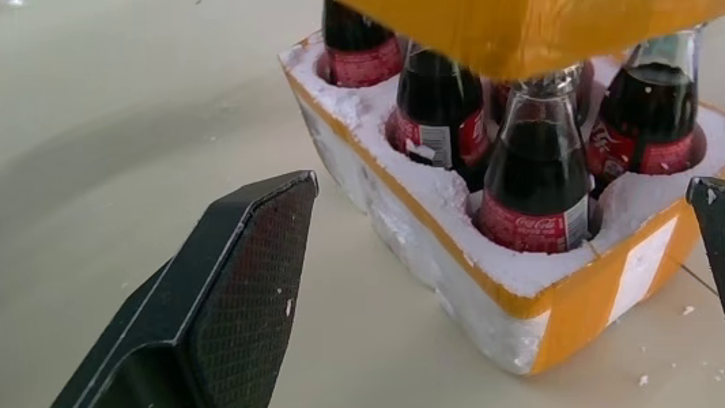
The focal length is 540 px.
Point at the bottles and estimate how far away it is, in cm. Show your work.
Location: (539, 178)
Edge pixels: (488, 166), (586, 157)
Size in the image = sqrt((586 - 488)^2 + (166 - 157)^2) = 98 px
Real size ≈ 4.3 cm
Depth = focal length * real size / size in the image = 540 * 4.3 / 98 = 23.7 cm
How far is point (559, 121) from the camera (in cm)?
21.4
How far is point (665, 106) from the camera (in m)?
0.26
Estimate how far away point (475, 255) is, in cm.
24.0
